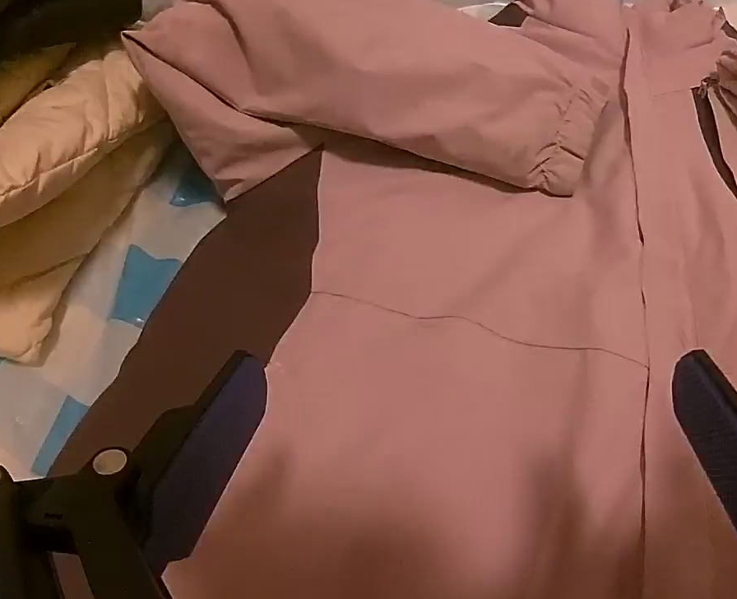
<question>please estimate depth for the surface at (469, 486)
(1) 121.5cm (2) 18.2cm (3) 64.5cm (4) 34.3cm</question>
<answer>(2) 18.2cm</answer>
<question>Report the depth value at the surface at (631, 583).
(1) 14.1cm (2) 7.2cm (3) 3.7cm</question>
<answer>(1) 14.1cm</answer>
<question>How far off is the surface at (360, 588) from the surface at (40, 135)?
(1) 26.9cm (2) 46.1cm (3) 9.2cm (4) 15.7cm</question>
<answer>(1) 26.9cm</answer>
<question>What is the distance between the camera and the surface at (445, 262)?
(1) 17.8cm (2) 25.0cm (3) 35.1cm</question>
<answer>(2) 25.0cm</answer>
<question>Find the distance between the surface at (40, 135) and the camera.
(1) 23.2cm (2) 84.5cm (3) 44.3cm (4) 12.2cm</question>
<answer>(1) 23.2cm</answer>
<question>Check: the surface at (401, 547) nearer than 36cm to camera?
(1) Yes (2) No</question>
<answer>(1) Yes</answer>
